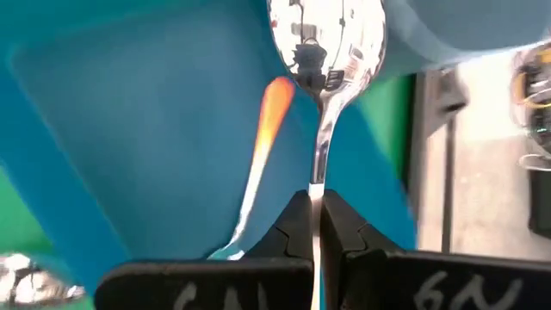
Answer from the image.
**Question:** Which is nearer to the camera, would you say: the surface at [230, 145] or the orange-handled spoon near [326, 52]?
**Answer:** The orange-handled spoon near [326, 52].

